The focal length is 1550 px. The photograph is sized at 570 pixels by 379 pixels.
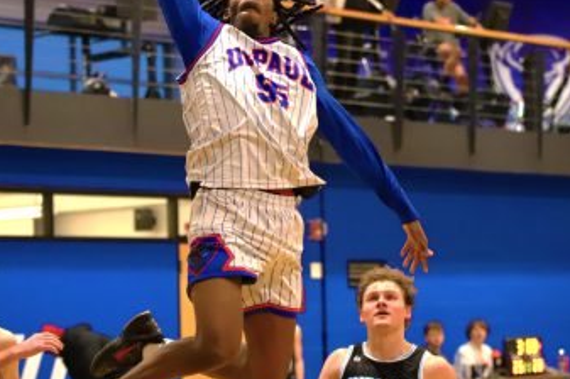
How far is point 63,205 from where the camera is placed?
13.1 m

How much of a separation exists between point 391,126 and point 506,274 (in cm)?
291

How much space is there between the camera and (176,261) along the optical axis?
1383 cm

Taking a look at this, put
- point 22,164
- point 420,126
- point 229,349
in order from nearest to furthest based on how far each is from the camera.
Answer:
point 229,349, point 22,164, point 420,126

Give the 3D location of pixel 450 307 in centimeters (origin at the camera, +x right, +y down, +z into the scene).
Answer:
(172, 122, 1616)

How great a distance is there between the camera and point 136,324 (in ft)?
16.8

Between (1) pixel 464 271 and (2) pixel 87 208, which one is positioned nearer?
(2) pixel 87 208

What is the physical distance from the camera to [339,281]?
15.0 meters

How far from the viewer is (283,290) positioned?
492cm

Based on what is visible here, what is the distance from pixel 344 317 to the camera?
15017mm

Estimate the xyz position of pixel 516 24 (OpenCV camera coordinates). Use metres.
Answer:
(3.59, -2.55, 23.97)

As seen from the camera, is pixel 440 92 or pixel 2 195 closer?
pixel 2 195

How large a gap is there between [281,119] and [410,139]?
1004 cm

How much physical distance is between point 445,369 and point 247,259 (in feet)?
5.02

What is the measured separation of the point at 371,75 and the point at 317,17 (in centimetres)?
131

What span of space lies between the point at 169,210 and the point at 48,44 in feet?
32.8

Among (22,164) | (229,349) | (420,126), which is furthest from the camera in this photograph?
(420,126)

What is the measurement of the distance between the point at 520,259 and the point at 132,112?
5.76m

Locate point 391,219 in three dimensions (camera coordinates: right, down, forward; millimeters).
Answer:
(1064, 295, 15533)

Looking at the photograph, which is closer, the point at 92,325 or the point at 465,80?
the point at 92,325

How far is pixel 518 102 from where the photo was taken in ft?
52.2

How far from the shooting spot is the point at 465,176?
1641 centimetres

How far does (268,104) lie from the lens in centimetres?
488
